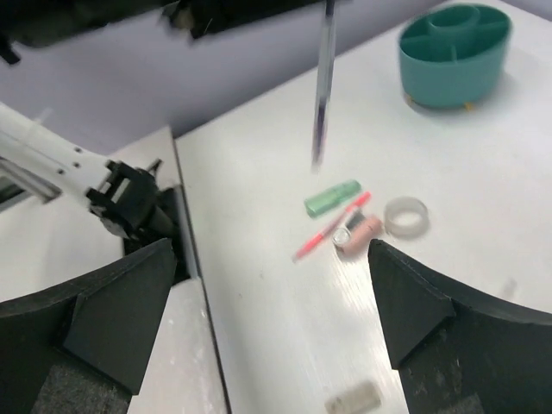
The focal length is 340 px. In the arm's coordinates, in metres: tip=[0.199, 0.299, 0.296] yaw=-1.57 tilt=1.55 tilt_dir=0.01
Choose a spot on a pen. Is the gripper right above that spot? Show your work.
Pen: pixel (309, 246)
Going straight down, the gripper lands at: (357, 379)
Offset right in the picture ≈ -0.044 m
Offset up in the picture ≈ 0.169 m
Picture right, in the arm's axes = (cos(yaw), sin(yaw)) = (cos(-1.57), sin(-1.57)) = (0.001, -1.000)
Picture up, in the arm's axes = (-sin(yaw), cos(yaw)) = (1.000, 0.001)
Move = offset right × picture right + offset up × picture up = -0.044 × (0.001, -1.000) + 0.169 × (1.000, 0.001) = (0.169, 0.044) m
New position = tip + move = (0.199, 0.299) + (0.169, 0.044) = (0.368, 0.343) m
Distance to move = √(0.169² + 0.044²) = 0.175 m
Lined up (within 0.02 m)? 0.175 ≥ 0.02, so no
